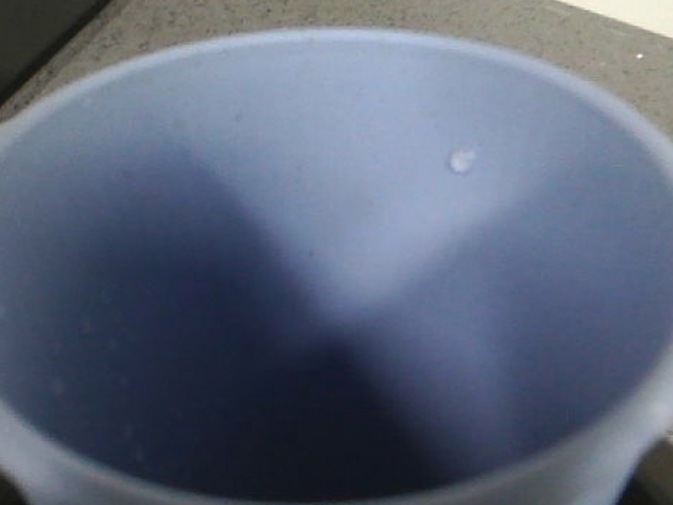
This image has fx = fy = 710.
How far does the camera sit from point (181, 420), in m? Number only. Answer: 0.10
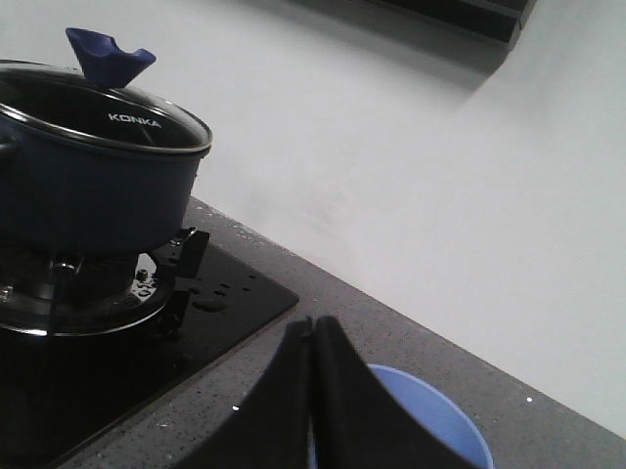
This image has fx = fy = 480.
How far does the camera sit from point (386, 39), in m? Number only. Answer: 0.52
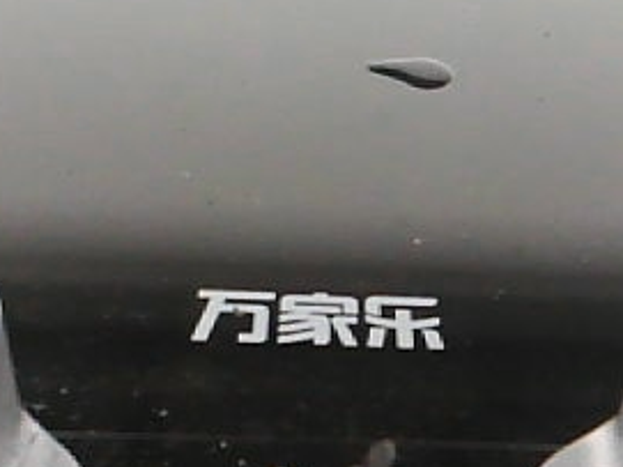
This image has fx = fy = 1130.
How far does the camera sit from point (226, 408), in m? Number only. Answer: 0.20
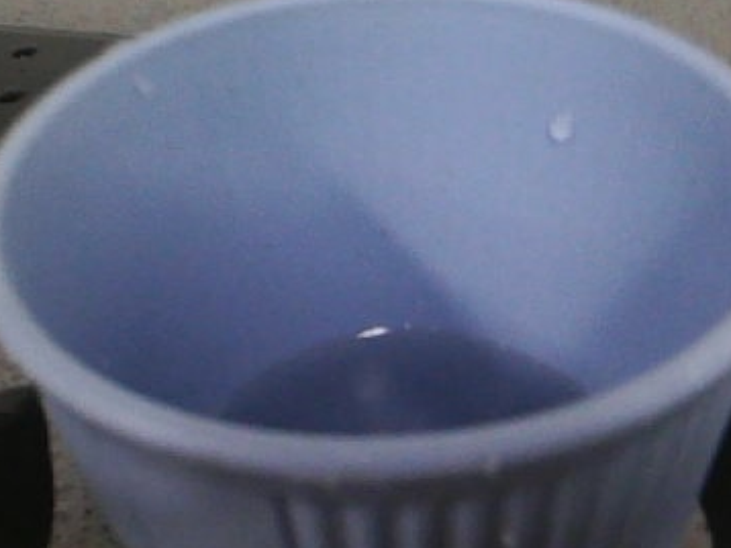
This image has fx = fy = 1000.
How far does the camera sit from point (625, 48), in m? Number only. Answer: 0.12
